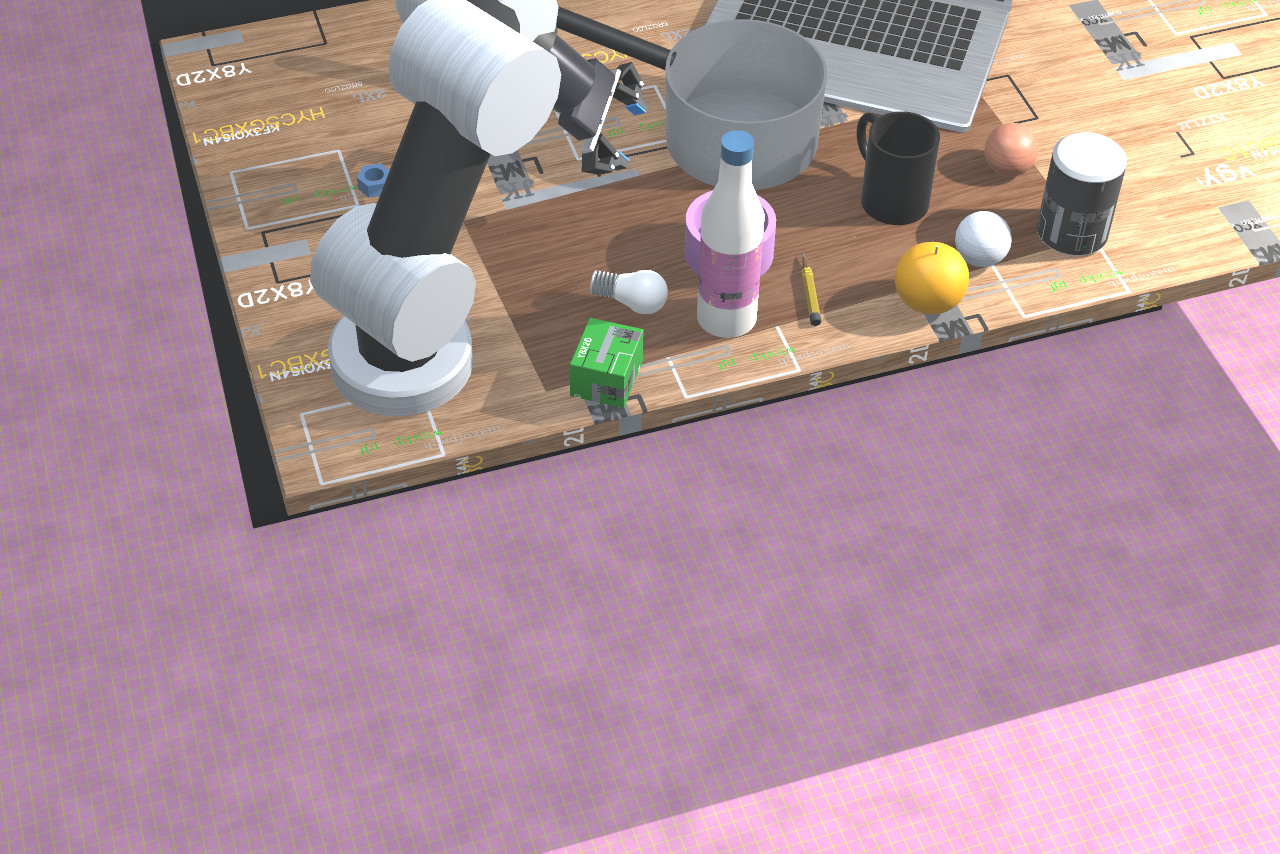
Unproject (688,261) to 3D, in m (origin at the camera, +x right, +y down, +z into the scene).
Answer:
(0.050, -0.169, 2.107)

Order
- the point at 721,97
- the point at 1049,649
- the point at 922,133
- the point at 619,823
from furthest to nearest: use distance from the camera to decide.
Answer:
the point at 1049,649 → the point at 619,823 → the point at 721,97 → the point at 922,133

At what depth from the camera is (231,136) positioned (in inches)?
87.88

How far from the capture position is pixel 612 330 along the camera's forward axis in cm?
198.6

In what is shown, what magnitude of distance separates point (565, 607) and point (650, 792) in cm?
32.3

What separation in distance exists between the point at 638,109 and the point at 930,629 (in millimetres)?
1088

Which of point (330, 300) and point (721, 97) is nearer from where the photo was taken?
point (330, 300)

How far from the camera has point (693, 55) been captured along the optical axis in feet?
7.31

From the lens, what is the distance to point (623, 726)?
2.80m

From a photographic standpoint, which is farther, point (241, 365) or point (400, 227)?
point (241, 365)

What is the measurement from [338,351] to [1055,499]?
1.43 meters

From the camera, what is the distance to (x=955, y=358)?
127.88 inches

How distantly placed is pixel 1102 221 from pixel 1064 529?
1017 mm

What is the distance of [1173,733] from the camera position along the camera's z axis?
2802 mm

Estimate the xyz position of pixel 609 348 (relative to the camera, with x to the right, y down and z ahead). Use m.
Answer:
(-0.029, -0.075, 1.970)

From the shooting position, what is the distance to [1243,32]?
7.772ft

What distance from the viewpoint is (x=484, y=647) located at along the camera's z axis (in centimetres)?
288.1
